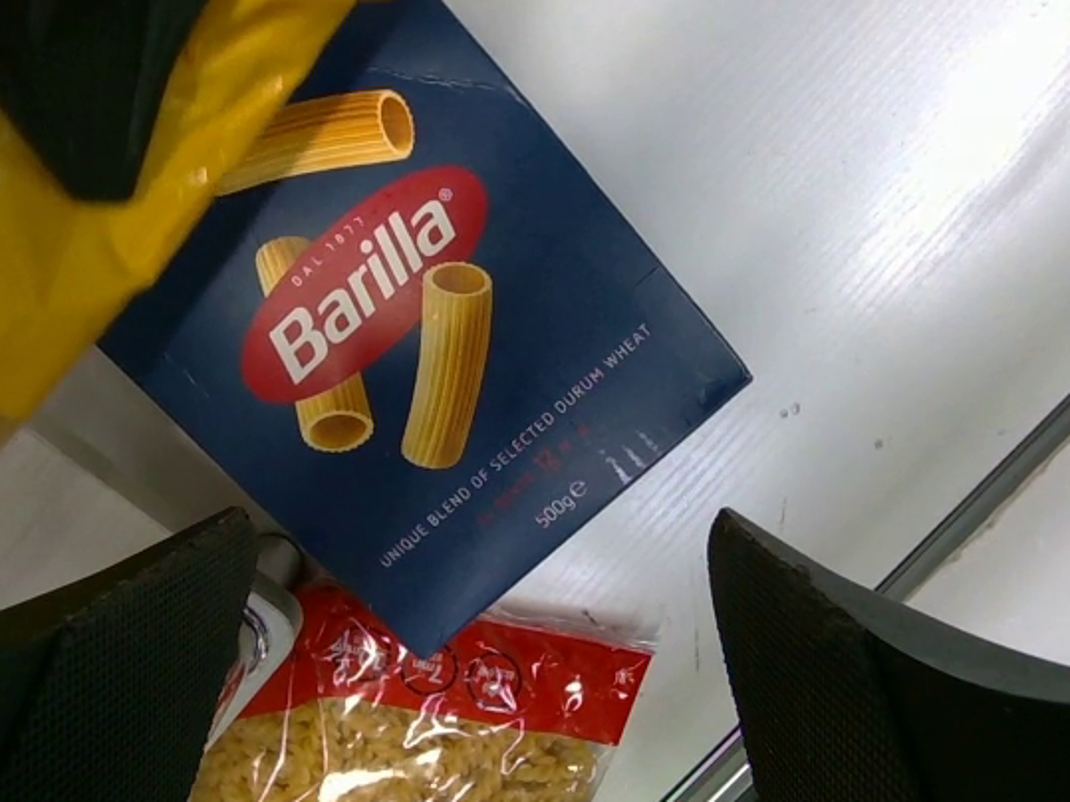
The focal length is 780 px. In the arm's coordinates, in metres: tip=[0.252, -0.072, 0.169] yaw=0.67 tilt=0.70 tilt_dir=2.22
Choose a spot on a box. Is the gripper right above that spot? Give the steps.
Box: pixel (471, 356)
Where the gripper would land: (483, 440)
Gap right in the picture ≈ -0.004 m
Gap up in the picture ≈ 0.025 m
Picture right, in the arm's axes = (cos(yaw), sin(yaw)) = (cos(0.67), sin(0.67)) = (0.784, 0.621)
Picture up, in the arm's axes = (-sin(yaw), cos(yaw)) = (-0.621, 0.784)
Move = gap right × picture right + gap up × picture up = -0.004 × (0.784, 0.621) + 0.025 × (-0.621, 0.784) = (-0.019, 0.017) m
New position = tip + move = (0.252, -0.072) + (-0.019, 0.017) = (0.233, -0.055) m
Distance to move = √((-0.019)² + 0.017²) = 0.025 m
Lined up (within 0.02 m)? 0.025 ≥ 0.02, so no
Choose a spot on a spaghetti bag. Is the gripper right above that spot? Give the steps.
Spaghetti bag: pixel (382, 773)
Where the gripper would land: (483, 440)
Gap right in the picture ≈ -0.040 m
Gap up in the picture ≈ -0.141 m
Picture right, in the arm's axes = (cos(yaw), sin(yaw)) = (cos(0.67), sin(0.67)) = (0.784, 0.621)
Picture up, in the arm's axes = (-sin(yaw), cos(yaw)) = (-0.621, 0.784)
Move = gap right × picture right + gap up × picture up = -0.040 × (0.784, 0.621) + (-0.141) × (-0.621, 0.784) = (0.056, -0.135) m
New position = tip + move = (0.252, -0.072) + (0.056, -0.135) = (0.308, -0.207) m
Distance to move = √(0.056² + (-0.135)²) = 0.146 m
Lined up (within 0.02 m)? 0.146 ≥ 0.02, so no
